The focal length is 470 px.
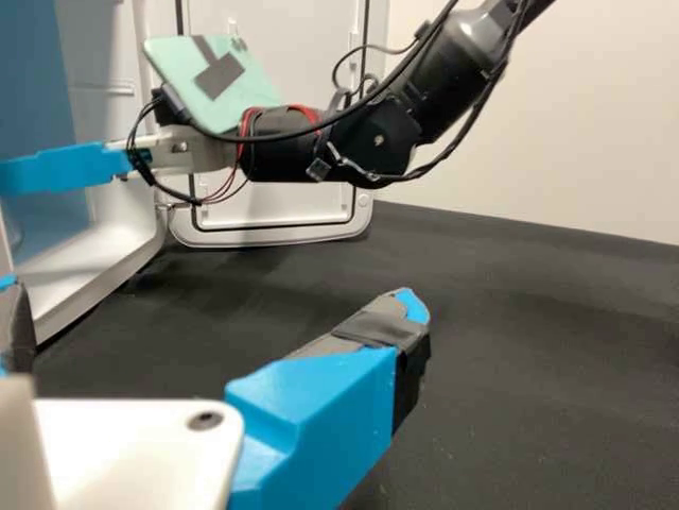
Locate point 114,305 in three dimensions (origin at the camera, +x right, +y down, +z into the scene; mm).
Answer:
(-205, 45, 441)

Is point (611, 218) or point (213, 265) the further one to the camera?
point (611, 218)

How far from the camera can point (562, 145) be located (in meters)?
0.69

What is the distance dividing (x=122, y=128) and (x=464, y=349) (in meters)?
0.40

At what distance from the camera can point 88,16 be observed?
444 mm

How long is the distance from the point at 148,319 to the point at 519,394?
316 mm

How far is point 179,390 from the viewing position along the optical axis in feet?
1.12

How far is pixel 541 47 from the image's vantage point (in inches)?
25.84

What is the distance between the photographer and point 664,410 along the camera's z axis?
358 mm

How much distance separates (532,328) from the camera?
457mm

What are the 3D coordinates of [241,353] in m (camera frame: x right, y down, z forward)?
(-0.078, 0.079, 0.387)

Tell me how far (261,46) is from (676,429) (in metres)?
0.52

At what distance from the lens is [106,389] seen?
1.098 feet

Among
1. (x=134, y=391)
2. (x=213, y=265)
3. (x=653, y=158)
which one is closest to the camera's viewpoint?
(x=134, y=391)

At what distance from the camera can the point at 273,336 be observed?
41.3 centimetres

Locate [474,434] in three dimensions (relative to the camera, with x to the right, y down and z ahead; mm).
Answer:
(93, 119, 322)

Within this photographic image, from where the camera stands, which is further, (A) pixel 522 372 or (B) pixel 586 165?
(B) pixel 586 165

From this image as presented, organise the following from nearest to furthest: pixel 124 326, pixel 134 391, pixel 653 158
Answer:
pixel 134 391 < pixel 124 326 < pixel 653 158

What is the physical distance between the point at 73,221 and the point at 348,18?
0.39m

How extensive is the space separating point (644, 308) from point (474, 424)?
299 mm

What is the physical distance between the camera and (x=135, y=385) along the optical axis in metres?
0.34

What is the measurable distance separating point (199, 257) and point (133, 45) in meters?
0.23
